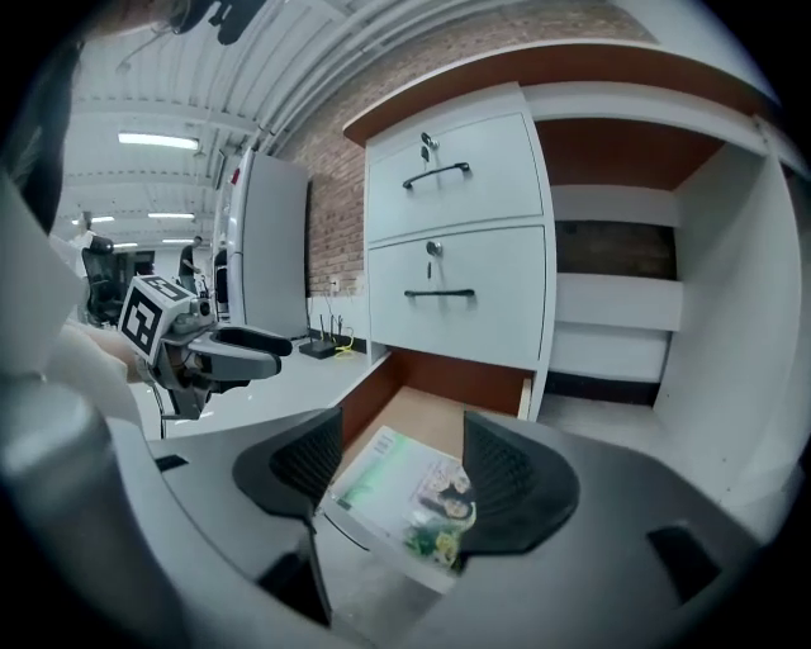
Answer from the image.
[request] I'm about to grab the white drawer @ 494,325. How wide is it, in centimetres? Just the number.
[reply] 18.2
